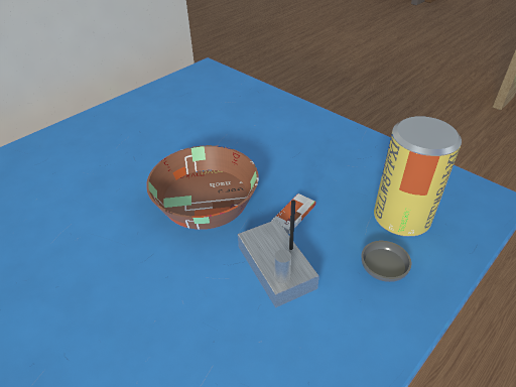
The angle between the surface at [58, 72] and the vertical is 0°.
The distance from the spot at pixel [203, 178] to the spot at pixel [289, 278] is 20.5 cm.
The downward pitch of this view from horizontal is 42°.
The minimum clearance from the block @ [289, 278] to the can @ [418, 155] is 10.9 cm.
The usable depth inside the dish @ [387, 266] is 0.9 cm.
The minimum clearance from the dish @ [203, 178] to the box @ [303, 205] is 3.5 cm.
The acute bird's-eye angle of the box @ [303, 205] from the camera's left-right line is 53°.
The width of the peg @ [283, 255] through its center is 1.6 cm.
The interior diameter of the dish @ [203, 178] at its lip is 12.9 cm.
